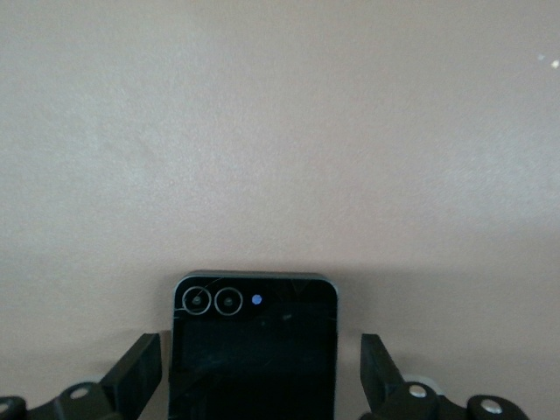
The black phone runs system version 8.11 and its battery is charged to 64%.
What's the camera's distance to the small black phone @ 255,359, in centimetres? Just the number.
14.2
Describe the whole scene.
A black phone-like device with two ringed camera lenses sits at the bottom of the view against a plain beige surface. The two black jaws of a gripper are open on either side of it. The rest of the surface is mostly empty, with soft reflections and a small bright speck near the upper right.
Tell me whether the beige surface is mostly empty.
Yes, most of the beige surface is empty.
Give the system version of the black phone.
Version 8.11
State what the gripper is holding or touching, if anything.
The gripper doesn't appear to be holding anything; its open jaws are on either side of the black phone with gaps between.
